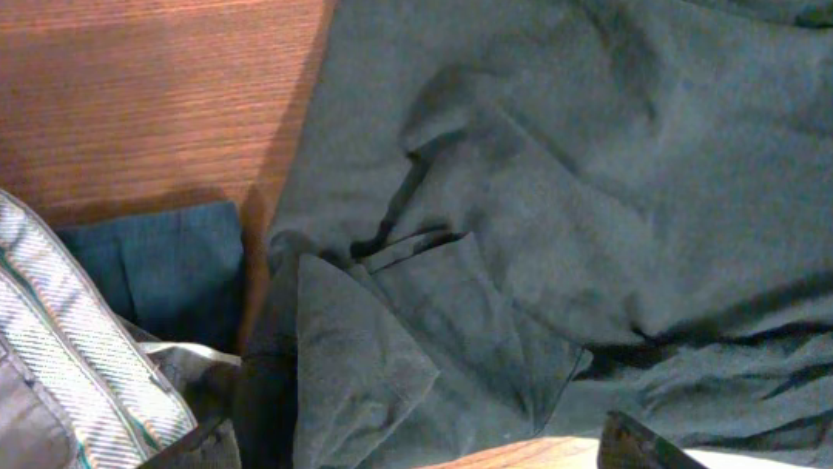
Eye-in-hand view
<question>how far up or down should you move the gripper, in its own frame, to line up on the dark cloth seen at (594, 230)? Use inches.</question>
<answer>down: 1.3</answer>
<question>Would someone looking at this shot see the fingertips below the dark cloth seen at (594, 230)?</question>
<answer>yes</answer>
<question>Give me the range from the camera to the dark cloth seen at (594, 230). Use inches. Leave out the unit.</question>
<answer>11.0</answer>
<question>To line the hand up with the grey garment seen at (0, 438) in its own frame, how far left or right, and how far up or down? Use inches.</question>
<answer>left: 6.3 and down: 2.8</answer>
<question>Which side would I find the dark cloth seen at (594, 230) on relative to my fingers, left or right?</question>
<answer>right</answer>
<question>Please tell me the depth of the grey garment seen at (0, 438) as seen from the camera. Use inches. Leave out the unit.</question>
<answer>7.5</answer>
